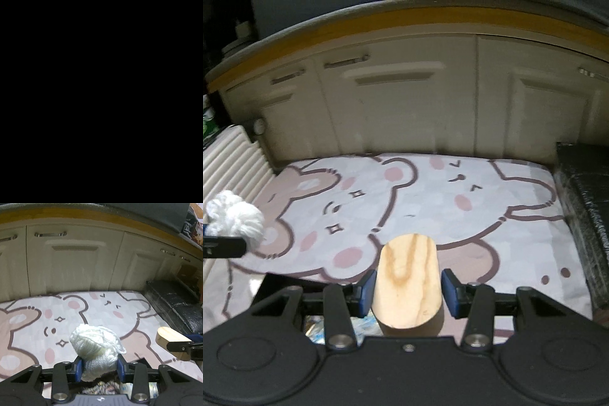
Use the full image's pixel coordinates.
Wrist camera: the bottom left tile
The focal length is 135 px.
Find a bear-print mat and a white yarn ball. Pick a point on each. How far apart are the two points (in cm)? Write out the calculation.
Bear-print mat: at (27, 323), depth ≈ 36.5 cm
White yarn ball: at (96, 343), depth ≈ 11.7 cm
Offset across the image ≈ 22.7 cm
Depth offset = 36.5 − 11.7 = 24.8 cm
Straight-line distance = √(offset across the image² + depth offset²) = √(22.7² + 24.8²) = 33.6 cm
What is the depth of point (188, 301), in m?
0.562
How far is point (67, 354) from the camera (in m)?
0.322
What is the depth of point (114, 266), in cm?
54.7
